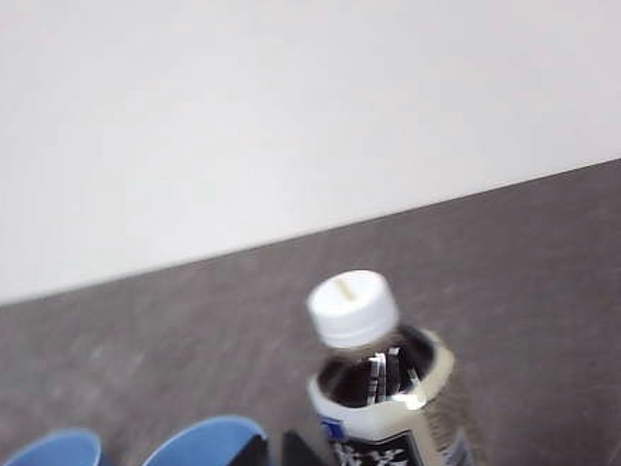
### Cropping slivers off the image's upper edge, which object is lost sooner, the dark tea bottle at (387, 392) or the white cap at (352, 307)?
The white cap.

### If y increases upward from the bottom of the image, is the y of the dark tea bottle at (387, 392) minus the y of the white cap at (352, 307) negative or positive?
Negative.

